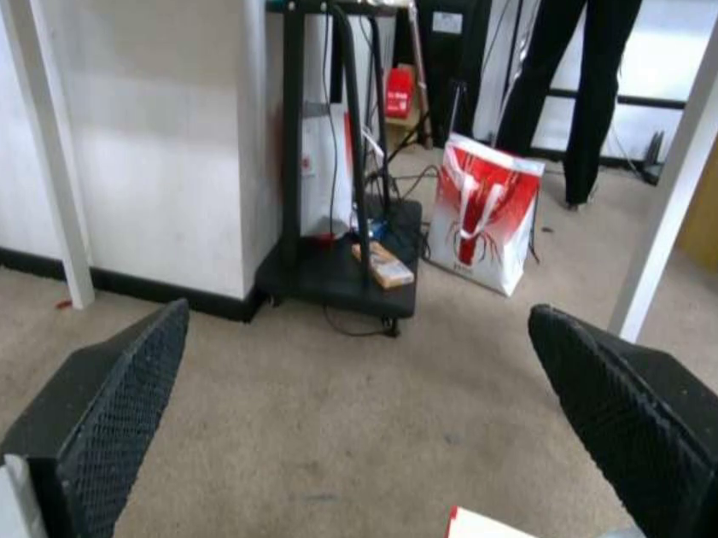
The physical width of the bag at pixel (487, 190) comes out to 28 centimetres.
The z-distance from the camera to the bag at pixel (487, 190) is 120 centimetres.
